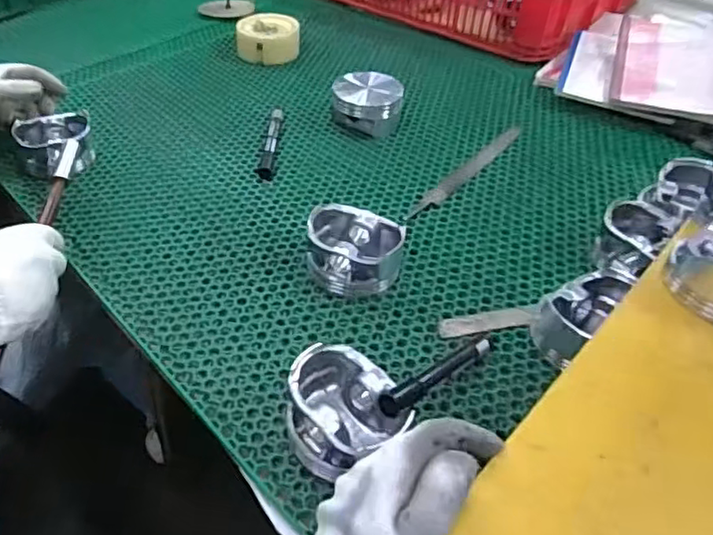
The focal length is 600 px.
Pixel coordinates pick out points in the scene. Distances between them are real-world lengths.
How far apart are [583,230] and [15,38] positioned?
89.1 cm

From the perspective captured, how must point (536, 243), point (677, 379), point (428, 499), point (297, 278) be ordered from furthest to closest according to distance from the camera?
point (536, 243) > point (297, 278) > point (677, 379) > point (428, 499)

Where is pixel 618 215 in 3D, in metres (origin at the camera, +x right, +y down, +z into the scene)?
(0.254, -0.055, 0.643)

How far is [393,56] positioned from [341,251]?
495 millimetres

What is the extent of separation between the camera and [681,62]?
837 mm

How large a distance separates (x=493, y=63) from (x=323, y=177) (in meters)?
0.40

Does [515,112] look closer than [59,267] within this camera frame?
No

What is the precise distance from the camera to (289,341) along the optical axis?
516mm

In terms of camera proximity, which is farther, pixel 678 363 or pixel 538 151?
pixel 538 151

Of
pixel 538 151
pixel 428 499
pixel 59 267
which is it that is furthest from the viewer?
pixel 538 151

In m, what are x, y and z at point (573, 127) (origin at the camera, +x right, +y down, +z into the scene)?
(0.266, -0.178, 0.792)

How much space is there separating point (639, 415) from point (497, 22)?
0.66 metres

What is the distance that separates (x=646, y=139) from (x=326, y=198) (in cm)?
40.3

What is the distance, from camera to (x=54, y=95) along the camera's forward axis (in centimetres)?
68.3

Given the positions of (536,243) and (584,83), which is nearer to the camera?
(536,243)

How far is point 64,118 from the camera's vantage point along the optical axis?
0.66m

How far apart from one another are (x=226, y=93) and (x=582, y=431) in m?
0.61

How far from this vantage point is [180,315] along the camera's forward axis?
52.3 cm

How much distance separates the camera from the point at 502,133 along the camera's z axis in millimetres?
767

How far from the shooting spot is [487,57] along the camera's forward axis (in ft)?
3.09

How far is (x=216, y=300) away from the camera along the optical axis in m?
0.54

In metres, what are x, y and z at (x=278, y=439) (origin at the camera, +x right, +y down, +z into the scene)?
(-0.060, 0.124, 0.451)

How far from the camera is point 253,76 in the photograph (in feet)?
2.75
